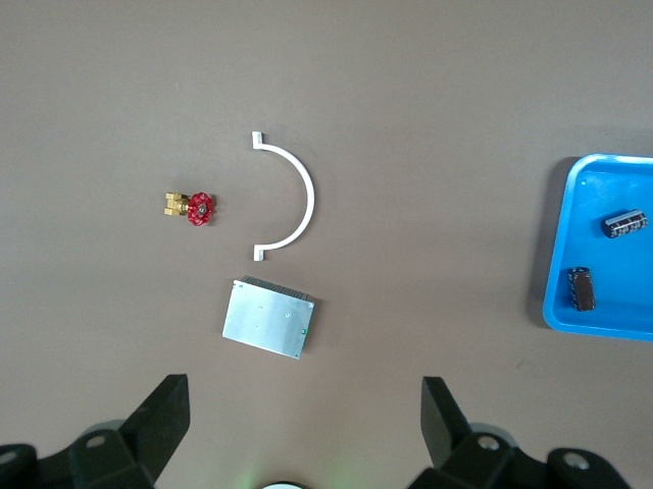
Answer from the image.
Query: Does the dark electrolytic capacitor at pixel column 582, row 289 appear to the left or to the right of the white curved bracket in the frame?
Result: right
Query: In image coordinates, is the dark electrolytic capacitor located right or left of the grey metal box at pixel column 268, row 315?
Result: right
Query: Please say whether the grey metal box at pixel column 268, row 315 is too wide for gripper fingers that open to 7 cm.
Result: Yes
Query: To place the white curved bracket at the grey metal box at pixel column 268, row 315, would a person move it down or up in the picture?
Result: down
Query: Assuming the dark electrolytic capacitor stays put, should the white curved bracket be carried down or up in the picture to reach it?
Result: down
